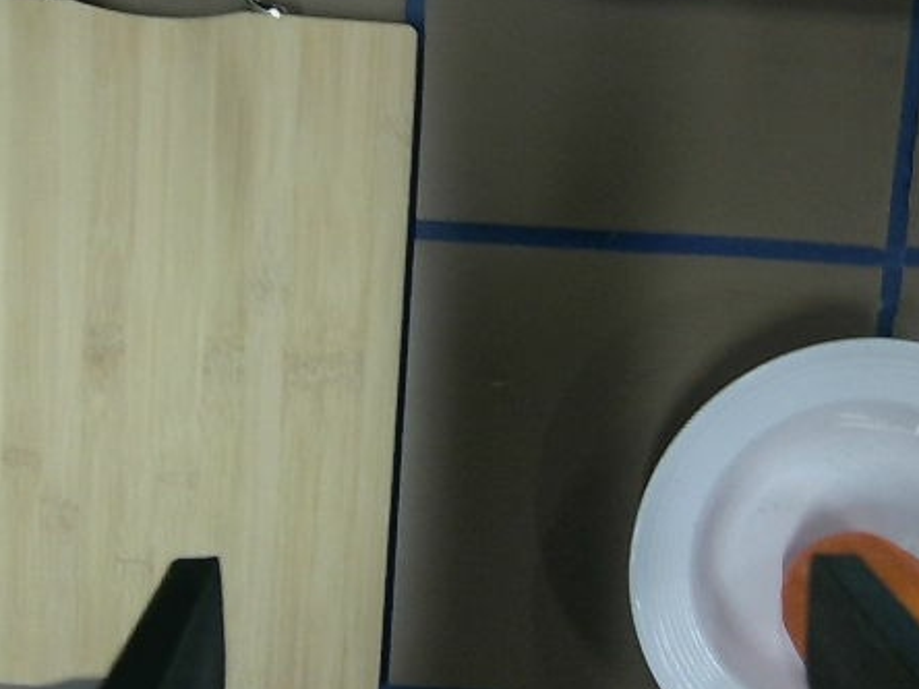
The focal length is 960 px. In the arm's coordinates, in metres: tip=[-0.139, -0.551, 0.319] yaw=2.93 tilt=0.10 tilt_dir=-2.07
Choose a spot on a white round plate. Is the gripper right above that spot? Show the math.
White round plate: pixel (903, 441)
Where the gripper would land: (445, 340)
Error right in the picture ≈ 0.221 m
Error up in the picture ≈ -0.054 m
Picture right, in the arm's axes = (cos(yaw), sin(yaw)) = (cos(2.93), sin(2.93)) = (-0.978, 0.210)
Picture up, in the arm's axes = (-sin(yaw), cos(yaw)) = (-0.210, -0.978)
Move = error right · picture right + error up · picture up = 0.221 · (-0.978, 0.210) + (-0.054) · (-0.210, -0.978) = (-0.205, 0.099) m
New position = tip + move = (-0.139, -0.551) + (-0.205, 0.099) = (-0.344, -0.452) m
Length of the move = √((-0.205)² + 0.099²) = 0.228 m
Lined up (within 0.02 m)? 0.228 ≥ 0.02, so no
